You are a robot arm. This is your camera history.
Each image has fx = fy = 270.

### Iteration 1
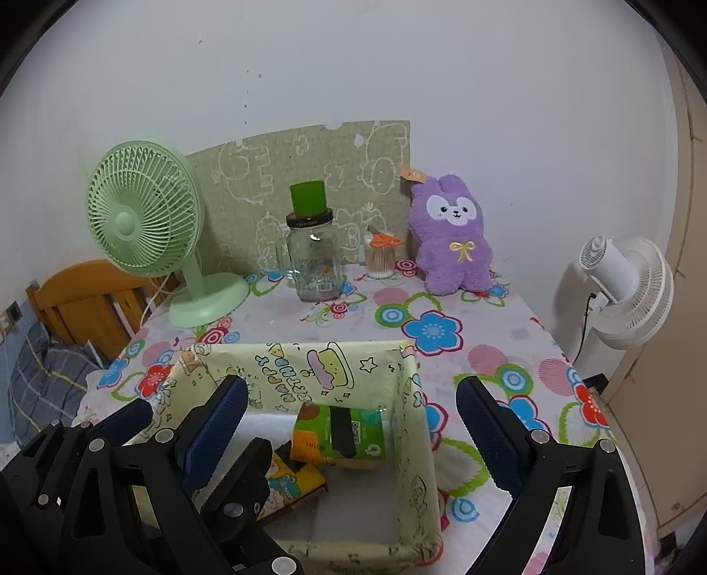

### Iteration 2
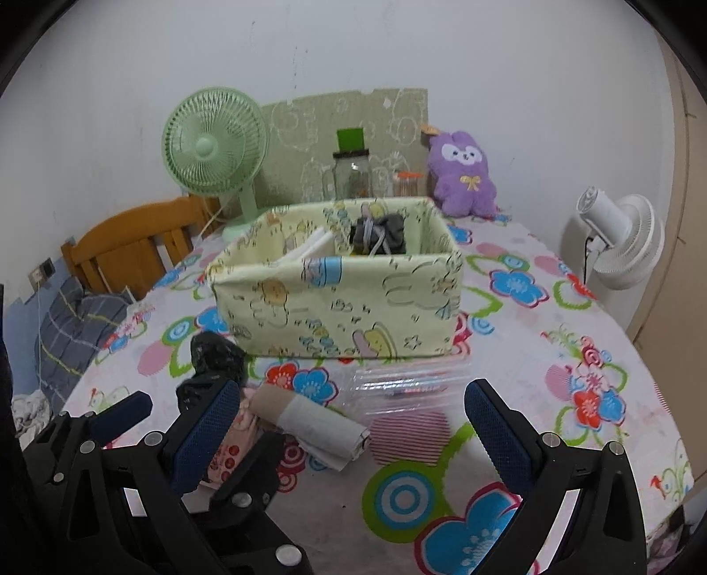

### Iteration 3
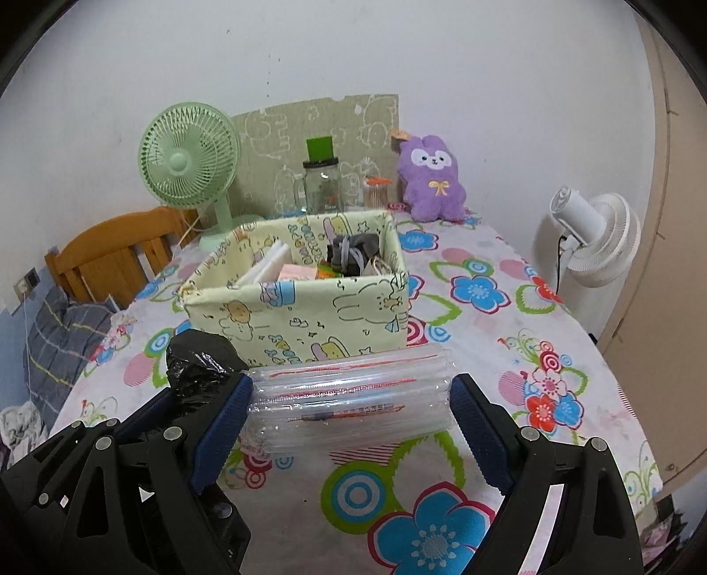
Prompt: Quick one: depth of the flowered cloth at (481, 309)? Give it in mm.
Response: about 296 mm

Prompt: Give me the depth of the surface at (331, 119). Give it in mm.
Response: about 528 mm

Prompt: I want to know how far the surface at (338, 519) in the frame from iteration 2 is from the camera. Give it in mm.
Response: about 127 mm

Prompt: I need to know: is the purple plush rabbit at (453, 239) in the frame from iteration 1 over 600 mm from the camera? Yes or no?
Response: no

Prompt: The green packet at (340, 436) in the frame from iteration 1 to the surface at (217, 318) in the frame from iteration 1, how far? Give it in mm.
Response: about 327 mm

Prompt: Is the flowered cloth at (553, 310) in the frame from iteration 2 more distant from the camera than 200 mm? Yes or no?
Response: yes

